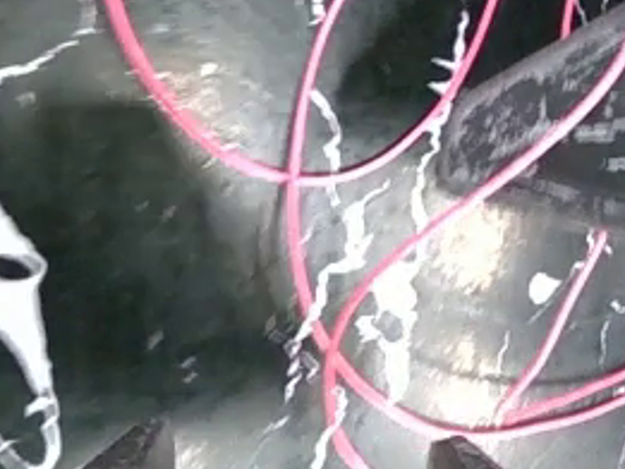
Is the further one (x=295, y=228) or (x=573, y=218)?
(x=295, y=228)

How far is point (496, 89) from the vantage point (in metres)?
0.129

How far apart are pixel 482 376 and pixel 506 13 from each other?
67 mm

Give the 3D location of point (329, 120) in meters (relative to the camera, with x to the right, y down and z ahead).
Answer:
(0.003, -0.019, 0.159)

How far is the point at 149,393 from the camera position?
0.158 m

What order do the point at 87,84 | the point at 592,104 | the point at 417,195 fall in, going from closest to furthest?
1. the point at 592,104
2. the point at 87,84
3. the point at 417,195

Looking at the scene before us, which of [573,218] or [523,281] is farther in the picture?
[523,281]

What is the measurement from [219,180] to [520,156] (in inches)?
2.00

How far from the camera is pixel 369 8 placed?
157 millimetres

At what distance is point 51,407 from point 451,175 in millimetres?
75

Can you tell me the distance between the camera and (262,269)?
16.0 centimetres

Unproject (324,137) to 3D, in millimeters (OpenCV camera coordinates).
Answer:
(2, -16, 159)

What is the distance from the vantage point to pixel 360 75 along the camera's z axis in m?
0.159

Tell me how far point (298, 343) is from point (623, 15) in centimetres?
7.6

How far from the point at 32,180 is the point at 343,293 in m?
0.056

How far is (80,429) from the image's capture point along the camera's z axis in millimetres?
155

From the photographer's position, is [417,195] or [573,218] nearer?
[573,218]

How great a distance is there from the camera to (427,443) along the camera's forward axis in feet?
0.585

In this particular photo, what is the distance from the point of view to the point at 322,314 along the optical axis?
0.542 ft

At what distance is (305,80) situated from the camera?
0.511ft

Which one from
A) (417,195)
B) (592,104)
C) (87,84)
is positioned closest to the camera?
(592,104)

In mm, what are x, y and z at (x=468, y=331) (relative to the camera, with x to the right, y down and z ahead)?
(29, 19, 176)

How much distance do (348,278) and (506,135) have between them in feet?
0.155
